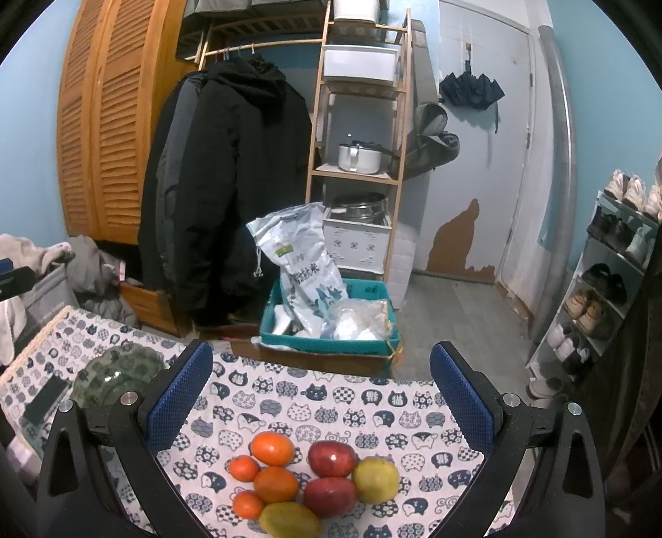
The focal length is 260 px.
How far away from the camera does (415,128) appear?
2.483ft

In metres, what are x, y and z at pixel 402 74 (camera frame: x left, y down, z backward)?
(-0.236, -0.622, -0.653)

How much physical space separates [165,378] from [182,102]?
824 mm

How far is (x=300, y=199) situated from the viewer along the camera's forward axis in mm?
835

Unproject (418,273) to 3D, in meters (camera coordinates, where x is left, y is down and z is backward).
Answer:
(-0.619, 0.032, -1.782)

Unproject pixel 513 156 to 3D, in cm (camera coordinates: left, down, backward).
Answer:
(-121.5, -74.2, -131.0)

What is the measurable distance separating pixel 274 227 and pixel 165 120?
513 millimetres

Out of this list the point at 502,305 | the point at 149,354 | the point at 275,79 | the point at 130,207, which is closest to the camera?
the point at 149,354

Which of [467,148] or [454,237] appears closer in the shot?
[467,148]

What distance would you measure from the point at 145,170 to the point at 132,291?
556 millimetres

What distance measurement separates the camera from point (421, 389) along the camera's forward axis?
461 mm

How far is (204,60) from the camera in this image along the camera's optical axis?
696 millimetres

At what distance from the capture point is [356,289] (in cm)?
85.7

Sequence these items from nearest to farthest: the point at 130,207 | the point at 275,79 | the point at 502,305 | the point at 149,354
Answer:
the point at 149,354
the point at 275,79
the point at 130,207
the point at 502,305

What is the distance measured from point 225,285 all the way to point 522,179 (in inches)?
73.33

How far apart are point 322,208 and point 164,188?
0.464 metres

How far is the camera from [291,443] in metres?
0.330

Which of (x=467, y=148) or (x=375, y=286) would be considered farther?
(x=467, y=148)

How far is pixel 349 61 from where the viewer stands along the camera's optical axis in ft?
1.957

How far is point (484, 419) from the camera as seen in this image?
64mm

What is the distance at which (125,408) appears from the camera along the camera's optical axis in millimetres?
54

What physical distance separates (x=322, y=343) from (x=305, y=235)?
0.296 metres

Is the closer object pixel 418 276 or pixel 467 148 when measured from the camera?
pixel 467 148
